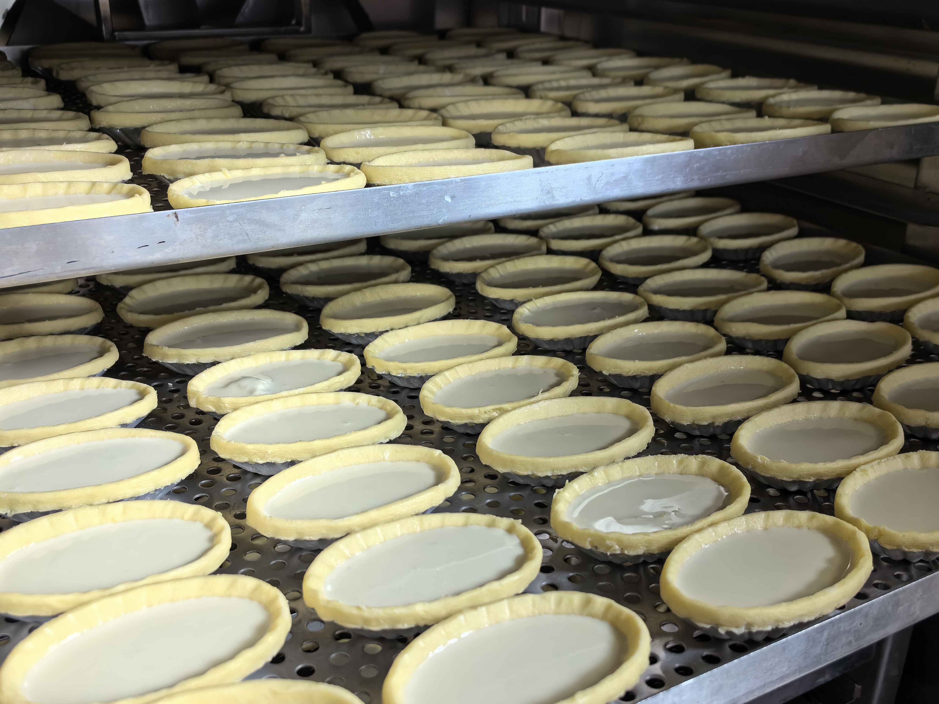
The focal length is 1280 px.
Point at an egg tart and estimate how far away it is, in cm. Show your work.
Location: (420, 570)
Edges: (303, 592), (540, 547)
Size in the image = sqrt((540 - 303)^2 + (592 - 547)^2) = 241 px
True size ≈ 9.7 cm
Distance from the camera = focal length * true size / size in the image = 1280 * 9.7 / 241 = 51.5 cm
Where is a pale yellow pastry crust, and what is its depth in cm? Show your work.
Location: (416, 607)
Edges: (303, 592), (540, 553)
Size in the image = sqrt((540 - 303)^2 + (592 - 553)^2) = 240 px
True size ≈ 9.3 cm
Distance from the camera = focal length * true size / size in the image = 1280 * 9.3 / 240 = 49.6 cm
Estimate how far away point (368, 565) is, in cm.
51.9
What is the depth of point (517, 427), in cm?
62.5
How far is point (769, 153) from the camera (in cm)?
65.4
